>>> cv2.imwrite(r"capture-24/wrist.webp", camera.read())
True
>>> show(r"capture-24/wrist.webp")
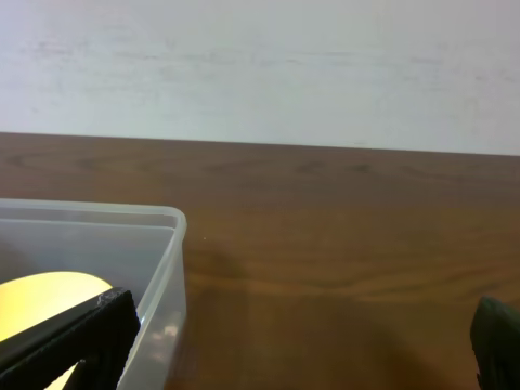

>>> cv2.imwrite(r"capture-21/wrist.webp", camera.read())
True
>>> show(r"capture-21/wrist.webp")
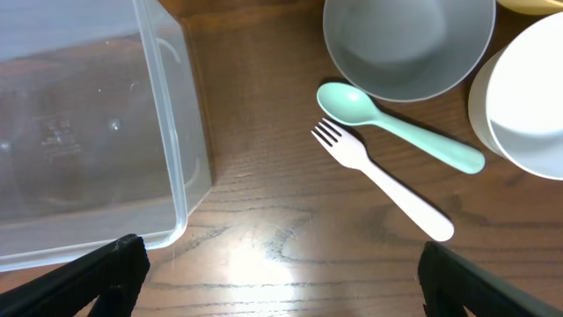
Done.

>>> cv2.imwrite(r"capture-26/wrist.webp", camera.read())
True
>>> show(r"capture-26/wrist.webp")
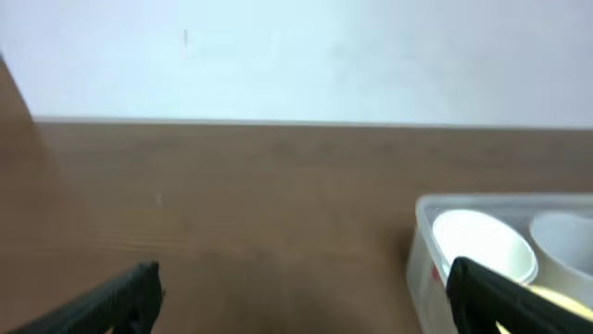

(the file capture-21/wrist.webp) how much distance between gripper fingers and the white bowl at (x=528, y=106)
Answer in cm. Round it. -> 28 cm.
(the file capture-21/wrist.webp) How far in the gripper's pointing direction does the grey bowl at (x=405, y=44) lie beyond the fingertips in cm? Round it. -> 20 cm.
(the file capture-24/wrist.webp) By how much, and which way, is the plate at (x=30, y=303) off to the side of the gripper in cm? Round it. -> Left: 17 cm.
